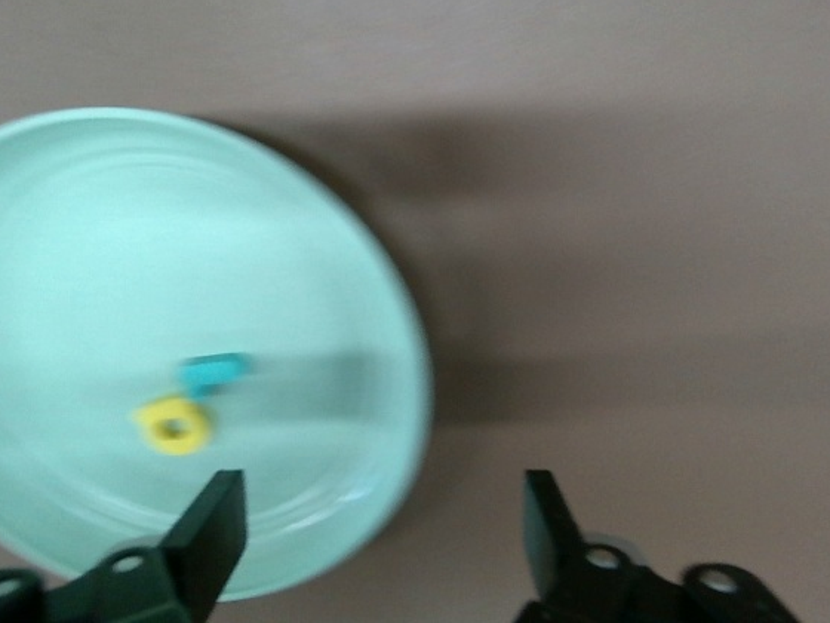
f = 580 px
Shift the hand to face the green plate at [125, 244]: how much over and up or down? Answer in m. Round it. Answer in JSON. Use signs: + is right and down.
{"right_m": -0.10, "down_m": -0.07}
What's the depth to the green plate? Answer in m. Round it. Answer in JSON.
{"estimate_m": 0.21}
